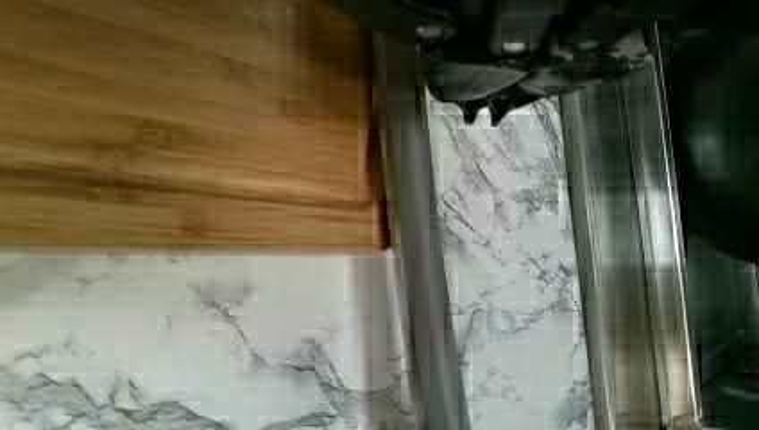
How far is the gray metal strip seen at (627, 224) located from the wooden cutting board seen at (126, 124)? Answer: Around 27.1 cm, point to point.
